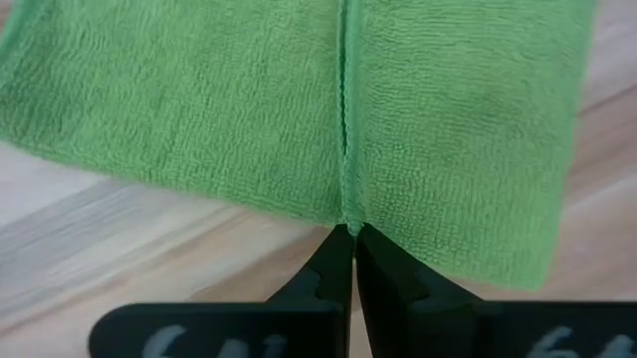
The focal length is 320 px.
Question: depth check: point x=65, y=86 vs point x=141, y=323, which is farther
Answer in JSON.
Answer: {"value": "point x=65, y=86"}

Question: Let me know the depth of point x=487, y=237. Measure in metres. Roughly is fine. Answer in JSON.
Answer: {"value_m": 0.13}

Question: point x=113, y=297 further than 0.081 m from cam
Answer in JSON.
Answer: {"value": true}

